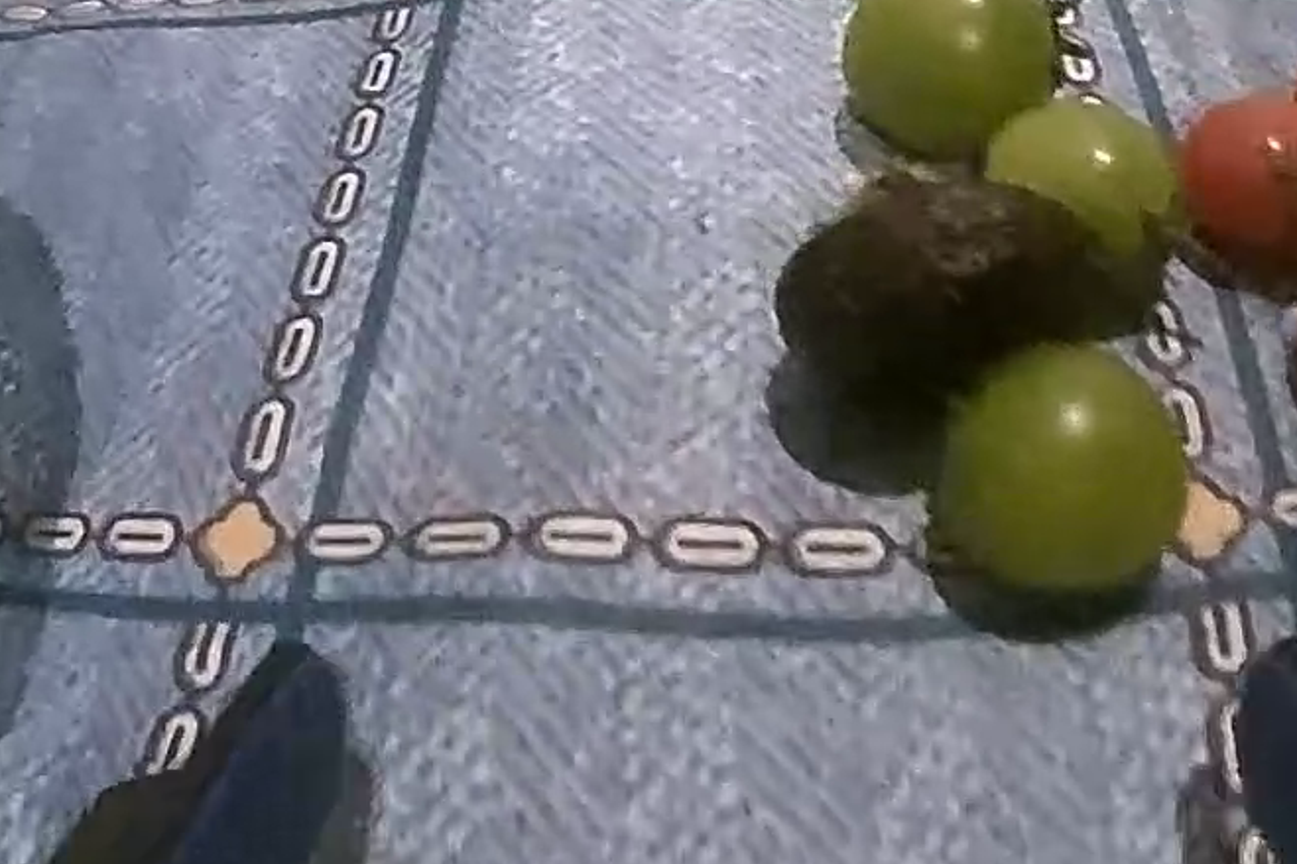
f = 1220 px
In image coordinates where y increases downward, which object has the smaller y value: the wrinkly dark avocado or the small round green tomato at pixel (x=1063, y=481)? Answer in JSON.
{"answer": "the wrinkly dark avocado"}
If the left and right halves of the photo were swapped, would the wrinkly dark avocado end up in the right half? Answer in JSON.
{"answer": "no"}
